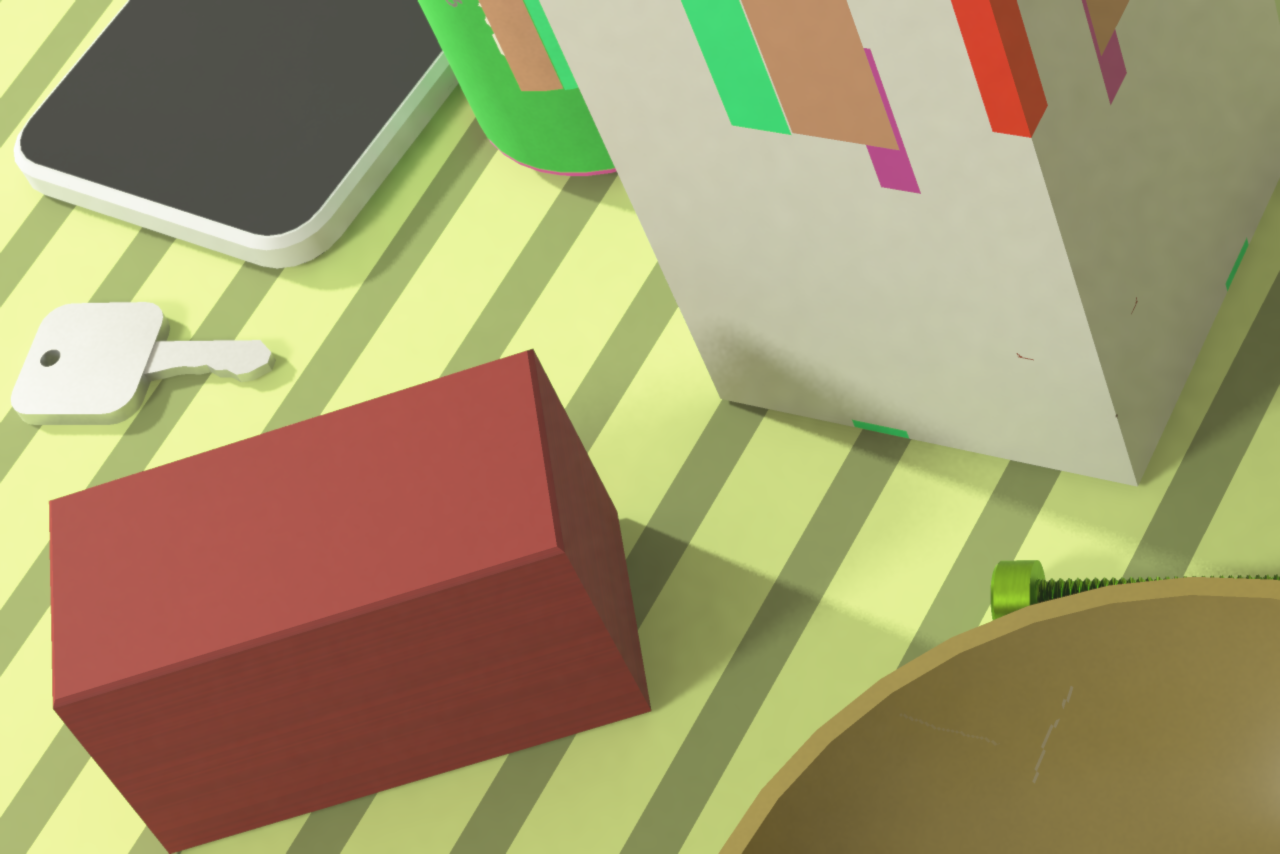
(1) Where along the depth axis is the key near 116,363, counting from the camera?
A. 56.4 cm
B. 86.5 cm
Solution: A.
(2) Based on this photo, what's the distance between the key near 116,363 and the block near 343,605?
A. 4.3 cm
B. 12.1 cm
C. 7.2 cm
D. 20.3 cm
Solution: B.
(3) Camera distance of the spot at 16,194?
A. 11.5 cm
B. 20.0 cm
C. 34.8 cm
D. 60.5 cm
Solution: D.
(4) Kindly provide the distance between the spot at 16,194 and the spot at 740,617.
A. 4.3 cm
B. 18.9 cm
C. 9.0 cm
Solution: B.
